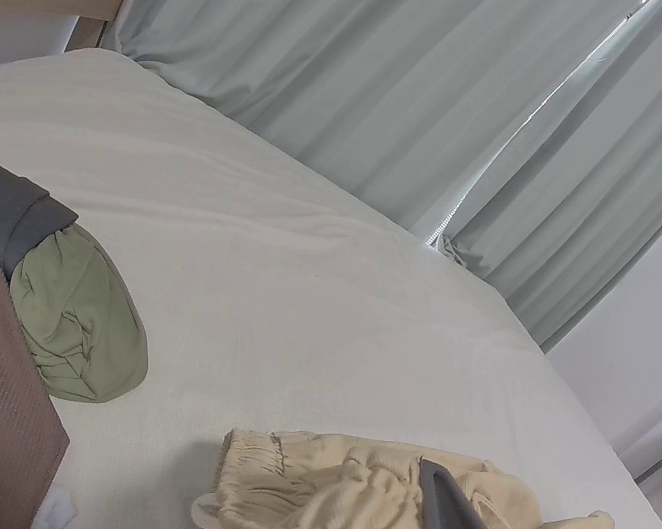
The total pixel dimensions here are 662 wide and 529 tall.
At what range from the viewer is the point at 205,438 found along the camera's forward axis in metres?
0.21

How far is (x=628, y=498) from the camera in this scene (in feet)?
1.47

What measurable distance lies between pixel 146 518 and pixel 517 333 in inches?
49.46

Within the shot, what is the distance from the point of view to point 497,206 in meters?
1.28

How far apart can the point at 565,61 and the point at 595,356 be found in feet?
5.87

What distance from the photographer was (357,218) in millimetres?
950

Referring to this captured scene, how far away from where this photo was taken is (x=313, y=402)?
0.30 meters

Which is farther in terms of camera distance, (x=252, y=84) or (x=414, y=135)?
(x=414, y=135)

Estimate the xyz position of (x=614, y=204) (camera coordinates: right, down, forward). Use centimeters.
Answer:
(148.1, -37.6, 125.8)

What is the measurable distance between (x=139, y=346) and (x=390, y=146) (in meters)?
1.09

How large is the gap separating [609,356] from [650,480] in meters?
0.98

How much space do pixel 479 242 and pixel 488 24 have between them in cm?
90.8

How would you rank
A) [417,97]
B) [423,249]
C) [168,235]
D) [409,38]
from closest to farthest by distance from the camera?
[168,235], [409,38], [417,97], [423,249]

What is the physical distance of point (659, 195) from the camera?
48.03 inches

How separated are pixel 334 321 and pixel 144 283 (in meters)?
0.24

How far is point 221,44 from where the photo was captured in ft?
2.93

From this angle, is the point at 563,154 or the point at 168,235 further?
the point at 563,154

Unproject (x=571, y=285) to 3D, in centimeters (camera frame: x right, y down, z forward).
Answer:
(140.4, 9.4, 151.4)

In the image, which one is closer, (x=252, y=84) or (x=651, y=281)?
(x=252, y=84)

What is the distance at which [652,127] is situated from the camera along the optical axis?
101.9cm

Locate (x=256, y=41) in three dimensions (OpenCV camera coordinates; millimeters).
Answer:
(-258, -689, 896)

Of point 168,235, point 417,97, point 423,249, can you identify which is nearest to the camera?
point 168,235

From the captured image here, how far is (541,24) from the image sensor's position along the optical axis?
85.5 centimetres
